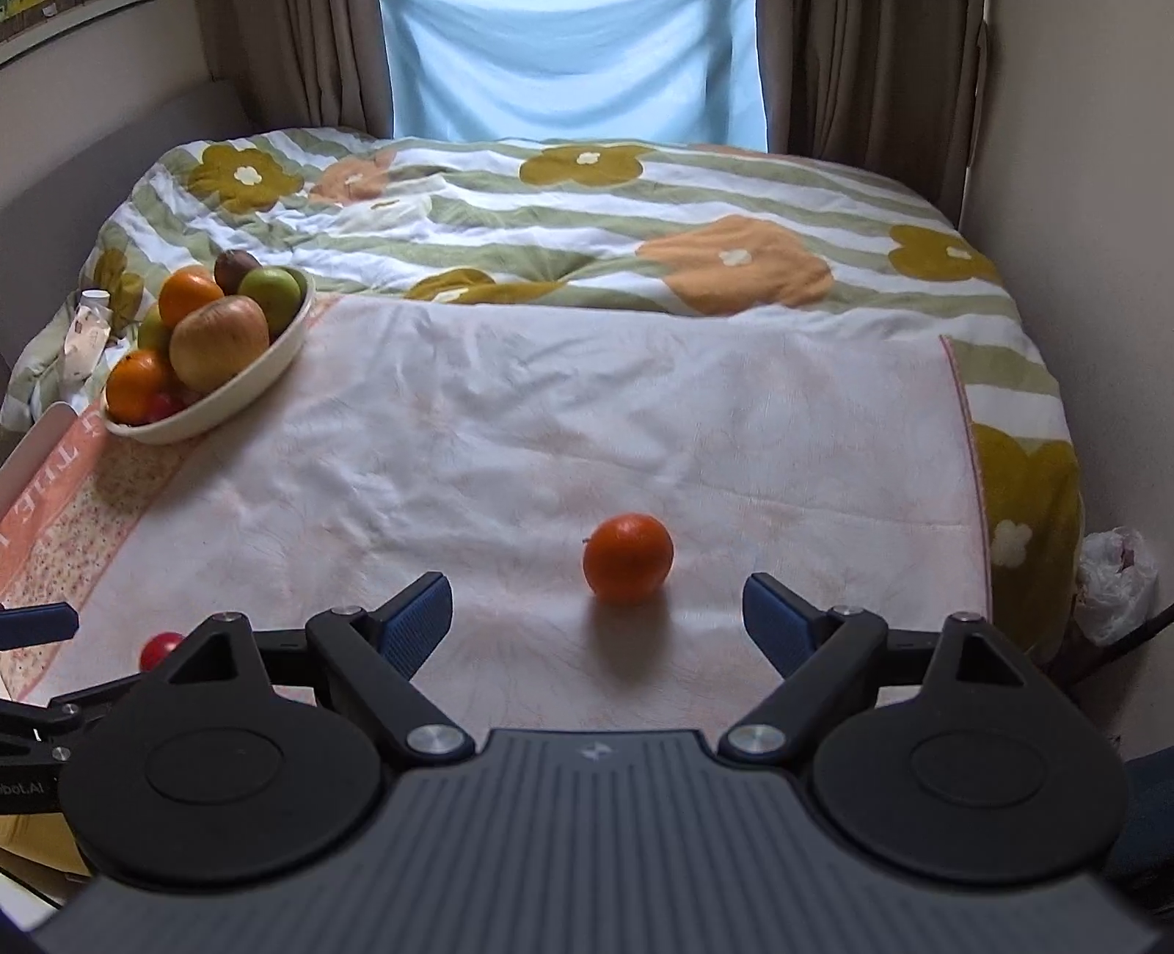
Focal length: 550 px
Compared to the bowl near (230, 398), is the orange near (629, 548) down or up on screen?
down

Is the orange near (629, 548) over 20mm across?
yes

Getting the blue cloth near (658, 71) to the tangerine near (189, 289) means moving it which way on screen, right or left?
left

Relative to the tangerine, which way is the orange near (629, 548) in the photo: right or left?
right

